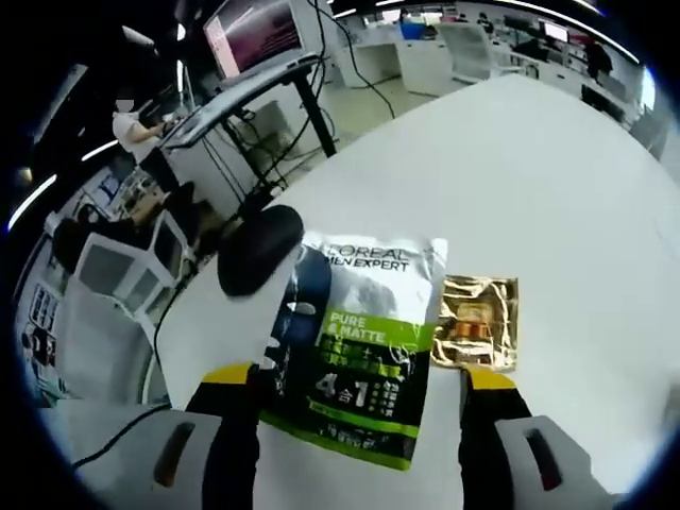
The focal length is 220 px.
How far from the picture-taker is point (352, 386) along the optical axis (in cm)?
12.3

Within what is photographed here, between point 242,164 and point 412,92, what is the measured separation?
2.022 metres

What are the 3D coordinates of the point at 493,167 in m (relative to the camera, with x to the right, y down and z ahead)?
(0.146, -0.104, 0.186)

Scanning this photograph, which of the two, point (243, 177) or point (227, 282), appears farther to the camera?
point (243, 177)

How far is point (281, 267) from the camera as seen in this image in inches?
7.33

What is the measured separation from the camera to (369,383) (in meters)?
0.122

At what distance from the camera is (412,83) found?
177.7 centimetres

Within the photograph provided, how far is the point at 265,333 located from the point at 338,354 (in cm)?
6.3

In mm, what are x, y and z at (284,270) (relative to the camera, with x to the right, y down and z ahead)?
(-59, 3, 183)

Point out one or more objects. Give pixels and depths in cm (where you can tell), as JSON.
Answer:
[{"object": "small gold sachet", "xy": [480, 320], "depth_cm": 12.3}, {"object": "white table", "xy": [553, 180]}]

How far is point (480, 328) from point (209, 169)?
1.545 m

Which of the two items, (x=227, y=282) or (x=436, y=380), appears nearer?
(x=436, y=380)

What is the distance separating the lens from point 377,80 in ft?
7.489

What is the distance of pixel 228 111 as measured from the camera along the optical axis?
0.209 m

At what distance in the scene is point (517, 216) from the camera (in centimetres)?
15.2

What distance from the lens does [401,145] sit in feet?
0.781

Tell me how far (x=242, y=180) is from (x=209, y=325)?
1.443 m

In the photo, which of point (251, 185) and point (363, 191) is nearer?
point (363, 191)
